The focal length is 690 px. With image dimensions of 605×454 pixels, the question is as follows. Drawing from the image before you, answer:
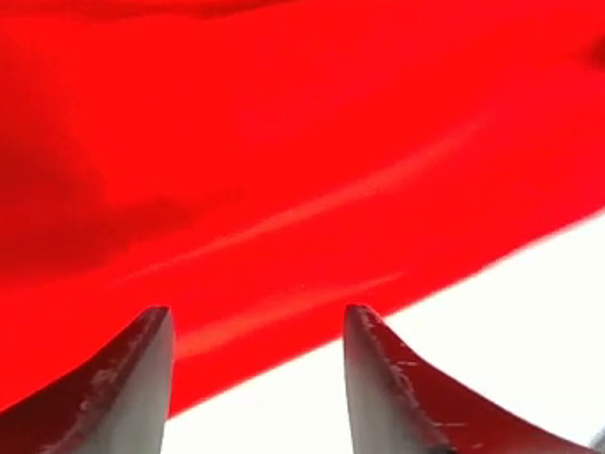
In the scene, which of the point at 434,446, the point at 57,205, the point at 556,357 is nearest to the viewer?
the point at 434,446

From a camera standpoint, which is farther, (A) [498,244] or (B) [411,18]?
(A) [498,244]

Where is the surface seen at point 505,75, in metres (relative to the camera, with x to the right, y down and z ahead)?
(0.064, -0.048, 0.222)

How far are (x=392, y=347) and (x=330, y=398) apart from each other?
13.8 centimetres

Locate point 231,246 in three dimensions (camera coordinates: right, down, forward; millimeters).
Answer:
(-18, 5, 178)

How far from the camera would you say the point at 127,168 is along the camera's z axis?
0.483ft

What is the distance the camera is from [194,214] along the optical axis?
165mm

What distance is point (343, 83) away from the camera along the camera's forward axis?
0.179 meters

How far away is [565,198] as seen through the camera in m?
0.279

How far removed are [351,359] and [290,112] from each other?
64 millimetres

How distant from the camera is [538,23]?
22.0 cm

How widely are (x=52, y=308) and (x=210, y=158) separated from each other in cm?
5.0

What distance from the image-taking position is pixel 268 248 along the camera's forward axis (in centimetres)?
18.8

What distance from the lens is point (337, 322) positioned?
219 millimetres

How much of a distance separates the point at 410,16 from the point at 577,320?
0.247 metres

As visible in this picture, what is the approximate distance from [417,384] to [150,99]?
82mm

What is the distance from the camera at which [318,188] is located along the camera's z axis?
7.44 inches

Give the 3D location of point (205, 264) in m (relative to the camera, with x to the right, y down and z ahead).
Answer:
(-0.025, 0.010, 0.175)

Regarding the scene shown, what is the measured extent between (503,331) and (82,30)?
0.247 m

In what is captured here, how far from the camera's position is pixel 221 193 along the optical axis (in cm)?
16.8

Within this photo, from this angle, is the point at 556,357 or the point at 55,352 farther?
the point at 556,357

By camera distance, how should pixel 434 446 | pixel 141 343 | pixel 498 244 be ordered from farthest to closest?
1. pixel 498 244
2. pixel 141 343
3. pixel 434 446

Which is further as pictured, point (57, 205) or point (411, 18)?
point (411, 18)
